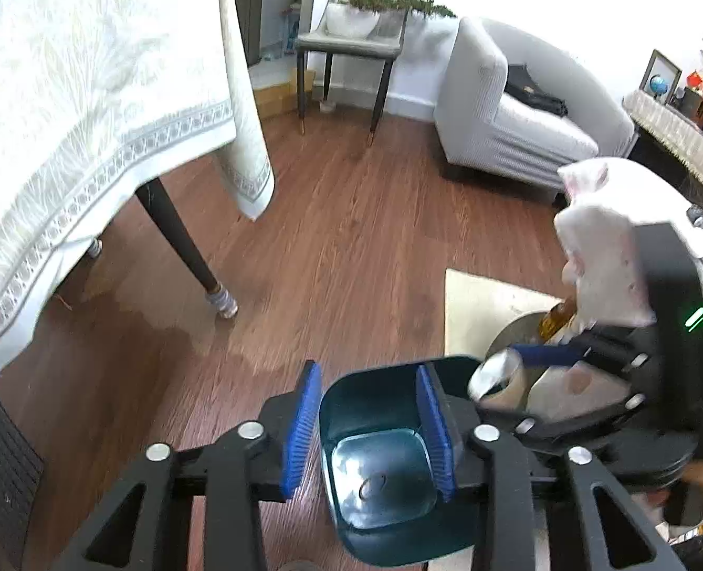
Give me the depth of the grey sofa near (518, 125). Roughly is fine. Spell it out.
Eighty-six centimetres.
Is pixel (627, 199) nearer than 9.2 centimetres to the camera or not?
No.
What's the distance from my viewpoint to pixel (171, 79)? Roughly is fine. Spell it out.
Twenty-three centimetres.
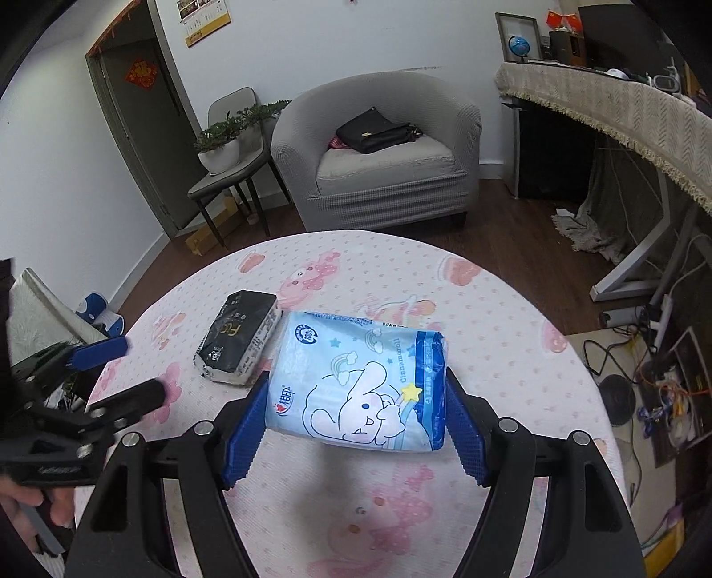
Give me the depth of the grey armchair near (378, 151). Roughly is fine. Spell it out.
Ninety centimetres.
Is the potted plant near (223, 146) nearer than 200 centimetres to the camera or not?
Yes.
What's the distance from my viewpoint to pixel (474, 93)? Roughly is fine. Spell it out.
Ninety-nine centimetres.
